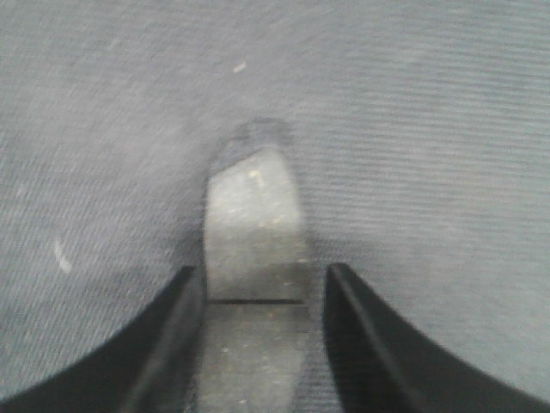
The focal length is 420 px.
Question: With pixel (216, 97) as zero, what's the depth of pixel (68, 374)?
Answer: Roughly -7.4 cm.

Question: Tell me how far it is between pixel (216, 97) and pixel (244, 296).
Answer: Roughly 6.5 cm.

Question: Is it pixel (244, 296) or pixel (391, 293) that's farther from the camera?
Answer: Pixel (391, 293).

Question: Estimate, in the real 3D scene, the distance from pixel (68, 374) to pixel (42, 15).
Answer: Roughly 11.5 cm.

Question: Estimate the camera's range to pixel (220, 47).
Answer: Roughly 14.1 cm.

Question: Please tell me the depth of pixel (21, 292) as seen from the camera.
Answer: Roughly 14.0 cm.

